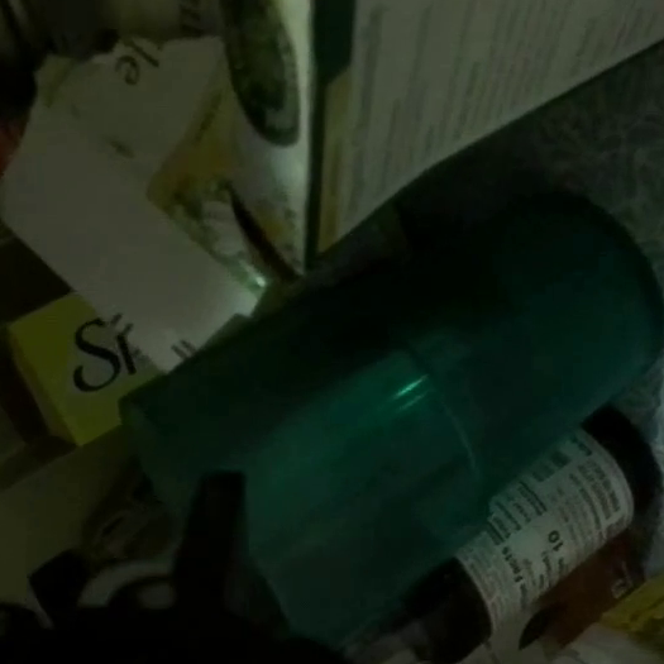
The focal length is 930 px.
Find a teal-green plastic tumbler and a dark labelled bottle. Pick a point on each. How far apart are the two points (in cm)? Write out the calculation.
Teal-green plastic tumbler: at (380, 401), depth: about 22.3 cm
Dark labelled bottle: at (588, 486), depth: about 29.5 cm
Difference across the image: about 7.6 cm
Depth difference = 29.5 - 22.3 = 7.2 cm
Straight-line distance = sqrt(difference across the image^2 + depth difference^2) = sqrt(7.6^2 + 7.2^2) = 10.5 cm
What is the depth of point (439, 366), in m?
0.231
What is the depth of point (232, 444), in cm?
21.2
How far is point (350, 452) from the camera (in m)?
0.219
